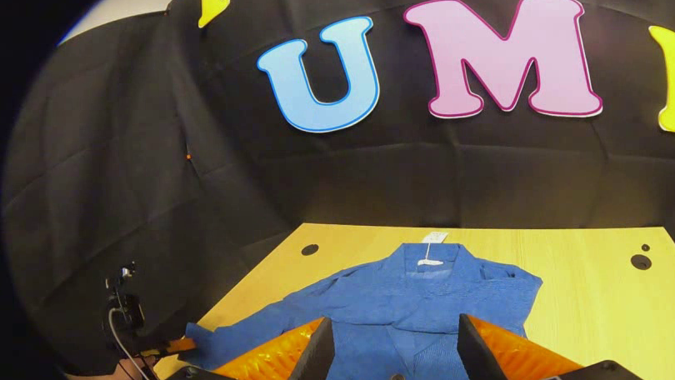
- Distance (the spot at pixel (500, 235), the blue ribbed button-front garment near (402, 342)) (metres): 0.398
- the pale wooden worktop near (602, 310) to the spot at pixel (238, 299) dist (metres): 0.855
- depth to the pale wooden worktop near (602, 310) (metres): 0.236
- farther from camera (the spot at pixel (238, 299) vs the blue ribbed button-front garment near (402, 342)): spot at pixel (238, 299)
